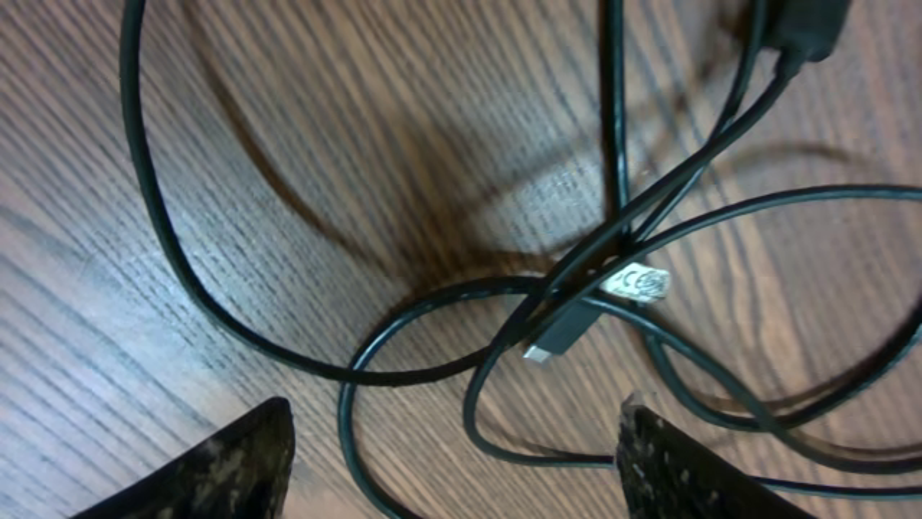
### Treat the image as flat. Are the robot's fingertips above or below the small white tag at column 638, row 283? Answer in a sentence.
The robot's fingertips appear below the small white tag at column 638, row 283 in the image.

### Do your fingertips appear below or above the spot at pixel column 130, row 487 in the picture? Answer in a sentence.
The fingertips appear above the spot at pixel column 130, row 487 in the picture.

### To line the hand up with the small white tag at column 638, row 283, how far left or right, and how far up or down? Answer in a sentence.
The end effector points straight at the small white tag at column 638, row 283 after shifting 2.0 inches right and 0.3 inches up.

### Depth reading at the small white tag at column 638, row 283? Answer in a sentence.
Along the camera's viewing axis, the small white tag at column 638, row 283 is 5.3 inches out.

